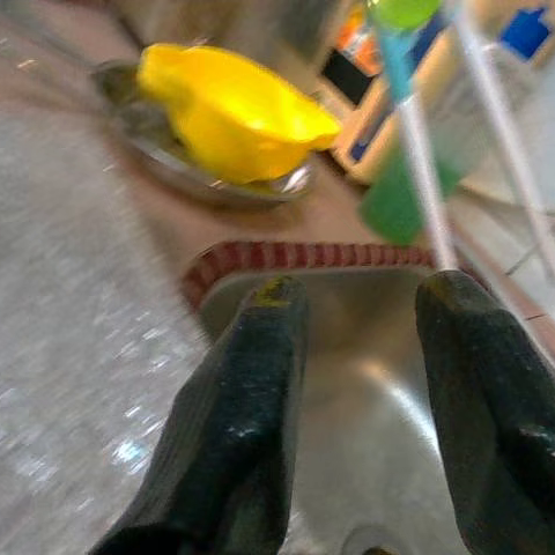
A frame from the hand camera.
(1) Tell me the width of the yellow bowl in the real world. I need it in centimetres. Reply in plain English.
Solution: I'd estimate 12.0 cm.
